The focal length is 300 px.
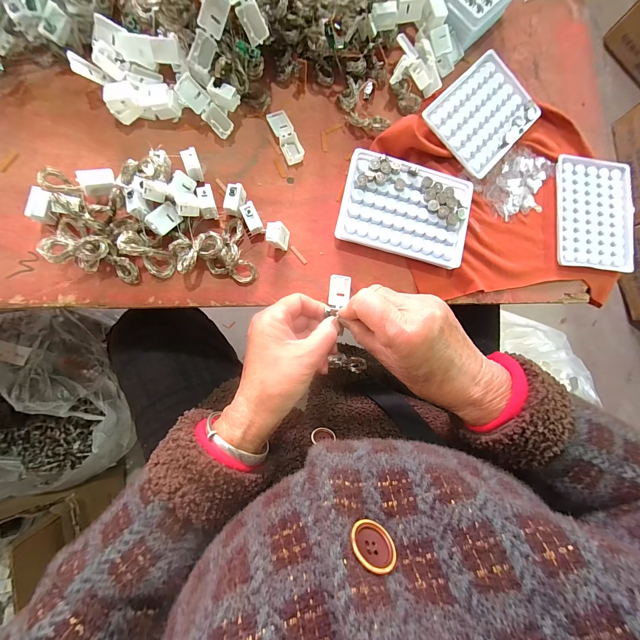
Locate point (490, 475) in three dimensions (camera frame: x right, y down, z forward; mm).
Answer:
(121, 110, 210)

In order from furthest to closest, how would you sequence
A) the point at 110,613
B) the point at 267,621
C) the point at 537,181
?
the point at 537,181 > the point at 110,613 > the point at 267,621

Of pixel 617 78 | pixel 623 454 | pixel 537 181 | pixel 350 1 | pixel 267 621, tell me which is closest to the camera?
pixel 267 621

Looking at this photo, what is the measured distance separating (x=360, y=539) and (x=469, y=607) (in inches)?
2.05

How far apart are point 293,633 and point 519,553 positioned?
10.7 centimetres

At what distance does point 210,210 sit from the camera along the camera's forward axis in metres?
0.27

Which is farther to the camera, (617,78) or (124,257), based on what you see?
(617,78)

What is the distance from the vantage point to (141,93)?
0.28 metres

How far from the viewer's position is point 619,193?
1.136 ft

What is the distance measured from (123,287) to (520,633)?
34.4cm

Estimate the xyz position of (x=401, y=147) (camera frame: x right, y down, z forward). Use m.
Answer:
(0.084, -0.177, 0.305)

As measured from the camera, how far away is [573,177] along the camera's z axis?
34.4 cm

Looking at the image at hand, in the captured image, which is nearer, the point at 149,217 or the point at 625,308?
the point at 149,217

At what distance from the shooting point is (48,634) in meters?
0.18

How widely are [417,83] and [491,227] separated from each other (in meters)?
0.18

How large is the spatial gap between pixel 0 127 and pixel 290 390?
1.199 feet

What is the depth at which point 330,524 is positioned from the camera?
0.485ft

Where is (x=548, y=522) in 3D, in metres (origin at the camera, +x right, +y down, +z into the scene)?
(0.113, 0.100, 0.147)

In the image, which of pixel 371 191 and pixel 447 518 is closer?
pixel 447 518

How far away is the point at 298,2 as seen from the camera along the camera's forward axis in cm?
26.8

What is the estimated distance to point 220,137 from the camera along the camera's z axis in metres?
0.30

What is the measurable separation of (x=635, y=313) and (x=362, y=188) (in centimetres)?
113.8

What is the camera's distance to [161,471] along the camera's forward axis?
0.693 ft
